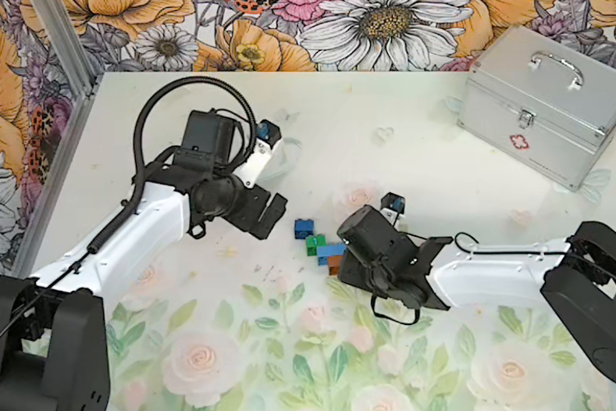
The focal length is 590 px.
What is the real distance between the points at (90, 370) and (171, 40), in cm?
84.9
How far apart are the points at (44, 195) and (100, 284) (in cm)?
72.7
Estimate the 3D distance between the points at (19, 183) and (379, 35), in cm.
71.9
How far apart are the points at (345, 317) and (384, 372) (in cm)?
10.0
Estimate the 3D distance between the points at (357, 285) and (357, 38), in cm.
53.9
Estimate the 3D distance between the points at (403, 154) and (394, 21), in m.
0.266
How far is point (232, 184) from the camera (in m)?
0.783
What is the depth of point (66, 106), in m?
1.226
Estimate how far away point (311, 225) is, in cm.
99.2
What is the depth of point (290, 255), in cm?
97.7
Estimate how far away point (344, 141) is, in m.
1.142
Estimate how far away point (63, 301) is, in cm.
47.0
